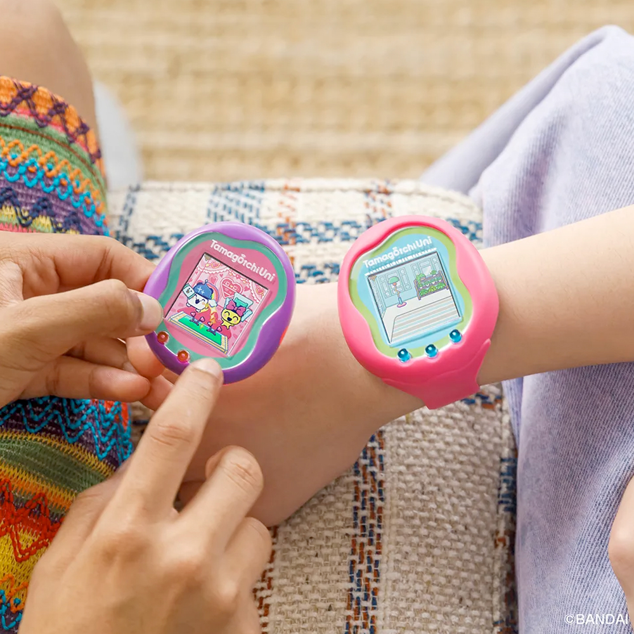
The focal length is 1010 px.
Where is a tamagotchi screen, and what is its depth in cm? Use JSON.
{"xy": [217, 305], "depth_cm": 38.9}
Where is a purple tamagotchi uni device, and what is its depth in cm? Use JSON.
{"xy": [222, 299], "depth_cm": 39.0}
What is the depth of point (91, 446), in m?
0.398
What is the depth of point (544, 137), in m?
0.445
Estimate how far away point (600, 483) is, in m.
0.391
